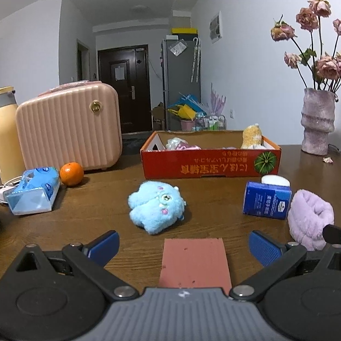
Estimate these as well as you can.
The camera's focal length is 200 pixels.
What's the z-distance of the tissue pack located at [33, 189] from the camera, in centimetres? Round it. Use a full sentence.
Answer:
The tissue pack located at [33, 189] lies at roughly 32 cm from the camera.
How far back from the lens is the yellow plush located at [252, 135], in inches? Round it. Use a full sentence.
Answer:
The yellow plush located at [252, 135] lies at roughly 21 in from the camera.
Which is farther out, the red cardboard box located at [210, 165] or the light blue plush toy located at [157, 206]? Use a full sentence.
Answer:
Given the red cardboard box located at [210, 165] and the light blue plush toy located at [157, 206], the farther one from the lens is the red cardboard box.
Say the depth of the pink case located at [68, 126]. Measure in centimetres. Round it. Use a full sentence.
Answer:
The pink case located at [68, 126] appears at a camera distance of 46 cm.
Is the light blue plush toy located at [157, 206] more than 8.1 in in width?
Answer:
no
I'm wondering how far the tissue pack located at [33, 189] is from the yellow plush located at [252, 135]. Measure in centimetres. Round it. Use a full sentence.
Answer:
A straight line from the yellow plush located at [252, 135] to the tissue pack located at [33, 189] would be 55 cm long.
